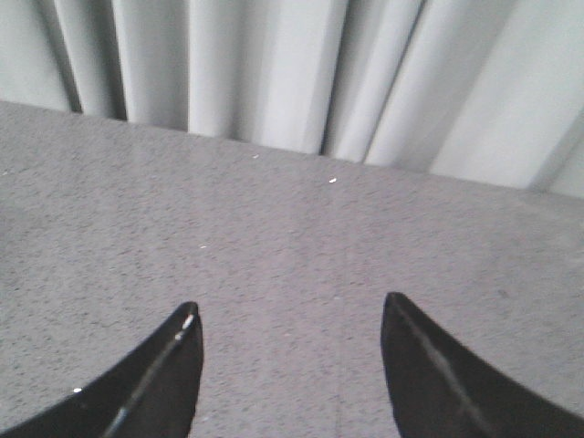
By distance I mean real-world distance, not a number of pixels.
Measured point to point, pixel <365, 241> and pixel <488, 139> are 0.247 m apart.
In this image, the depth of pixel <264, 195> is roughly 0.547 m.
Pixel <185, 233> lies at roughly 0.486 m from the camera.
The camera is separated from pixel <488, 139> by 0.612 m.
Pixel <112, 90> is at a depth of 0.624 m.
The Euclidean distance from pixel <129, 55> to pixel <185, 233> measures 0.244 m.
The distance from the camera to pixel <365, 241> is 0.511 m.
